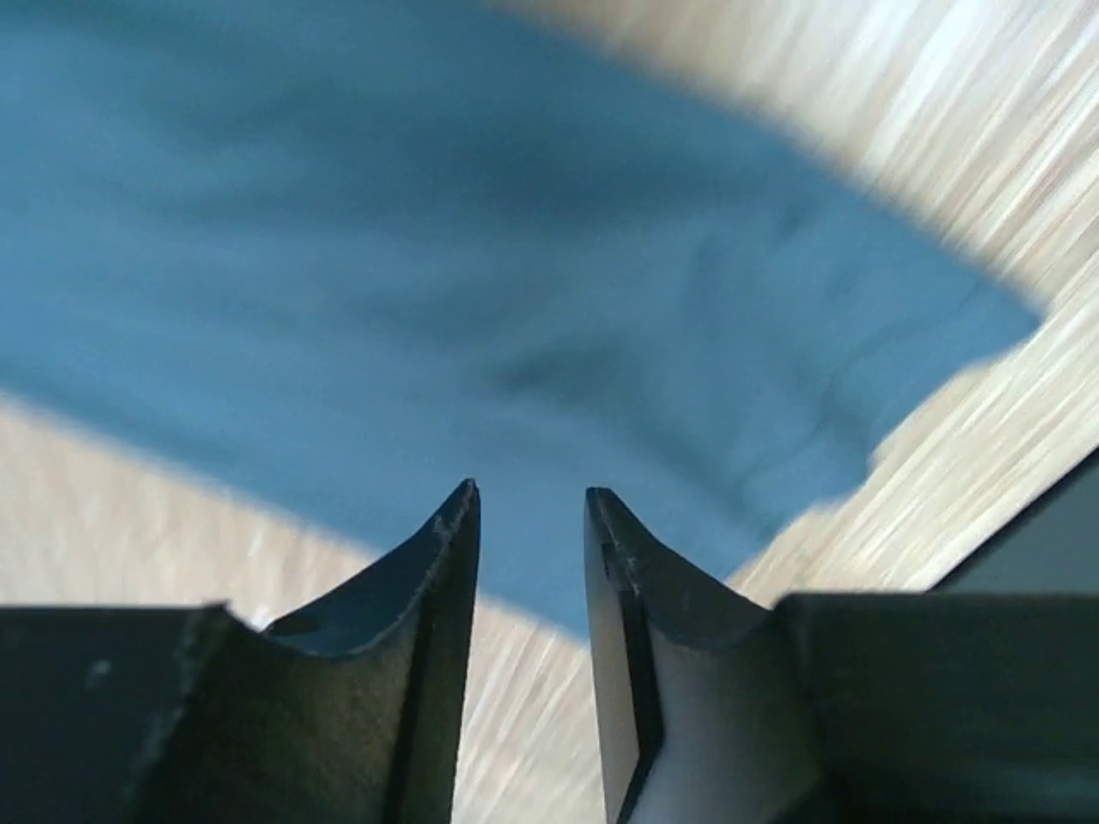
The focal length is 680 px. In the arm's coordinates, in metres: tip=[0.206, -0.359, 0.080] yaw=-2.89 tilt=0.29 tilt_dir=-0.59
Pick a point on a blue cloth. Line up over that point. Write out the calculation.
Blue cloth: at (352, 256)
Spot straight below the gripper: (582, 338)
Gap right in the picture ≈ -0.069 m
Gap up in the picture ≈ 0.021 m
Picture right, in the arm's axes = (cos(yaw), sin(yaw)) = (cos(-2.89), sin(-2.89)) = (-0.969, -0.249)
Picture up, in the arm's axes = (-sin(yaw), cos(yaw)) = (0.249, -0.969)
Move = gap right × picture right + gap up × picture up = -0.069 × (-0.969, -0.249) + 0.021 × (0.249, -0.969) = (0.072, -0.003) m
Target = tip + move = (0.206, -0.359) + (0.072, -0.003) = (0.278, -0.362) m
Distance to move = √(0.072² + (-0.003)²) = 0.072 m
Already lined up (within 0.02 m)? 0.072 ≥ 0.02, so no
